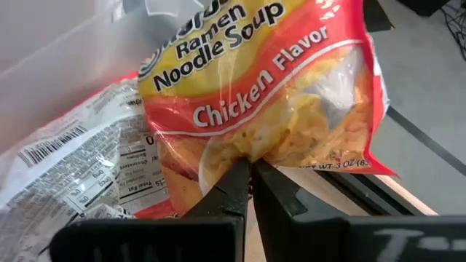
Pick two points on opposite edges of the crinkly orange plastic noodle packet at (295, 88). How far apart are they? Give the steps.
Real size ~ 10.2 cm
Edges: (147, 116), (379, 73)
Size in pixels = sqrt((379 - 147)**2 + (116 - 73)**2) = 236 px
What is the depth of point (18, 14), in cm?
9.9
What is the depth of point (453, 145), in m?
1.44
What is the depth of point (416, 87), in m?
1.54
